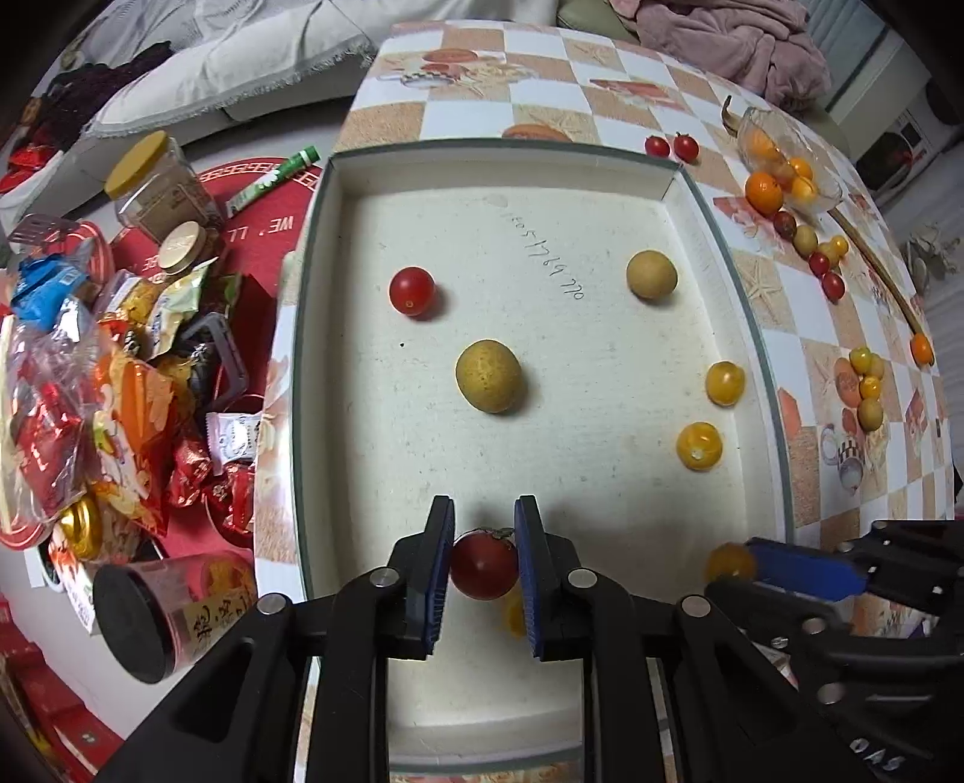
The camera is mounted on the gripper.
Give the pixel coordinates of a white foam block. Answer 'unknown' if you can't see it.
unknown
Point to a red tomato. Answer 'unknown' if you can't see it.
x=484, y=565
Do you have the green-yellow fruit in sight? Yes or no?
yes
